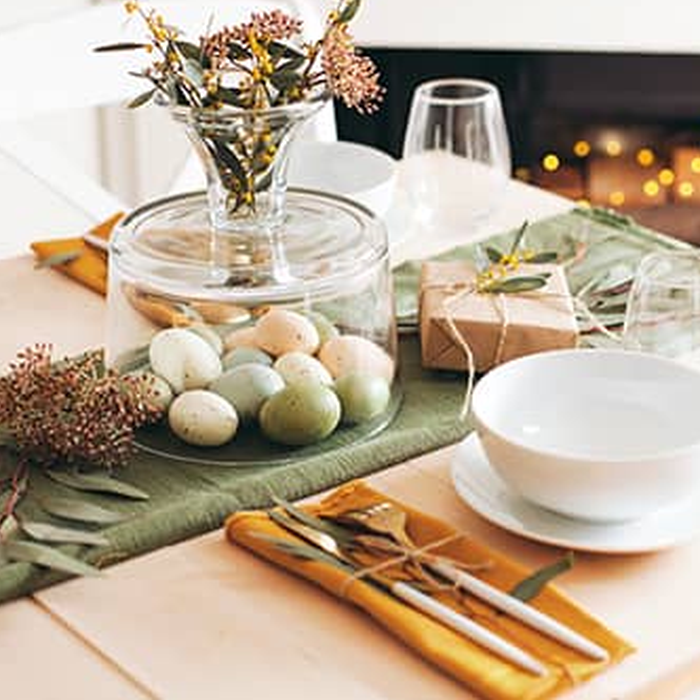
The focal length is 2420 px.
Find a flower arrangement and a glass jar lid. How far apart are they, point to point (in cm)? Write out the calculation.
Flower arrangement: at (258, 70), depth ~ 150.0 cm
Glass jar lid: at (249, 254), depth ~ 155.3 cm
Offset across the image ~ 11.3 cm
Depth offset = 155.3 - 150.0 = 5.3 cm
Total distance = sqrt(offset across the image**2 + depth offset**2) = sqrt(11.3**2 + 5.3**2) = 12.5 cm
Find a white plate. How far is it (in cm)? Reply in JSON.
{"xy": [610, 536], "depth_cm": 142.8}
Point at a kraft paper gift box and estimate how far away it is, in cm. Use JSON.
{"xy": [490, 317], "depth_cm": 163.7}
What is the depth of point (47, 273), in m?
1.84
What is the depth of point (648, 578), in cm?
141.5
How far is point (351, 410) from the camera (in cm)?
155.3
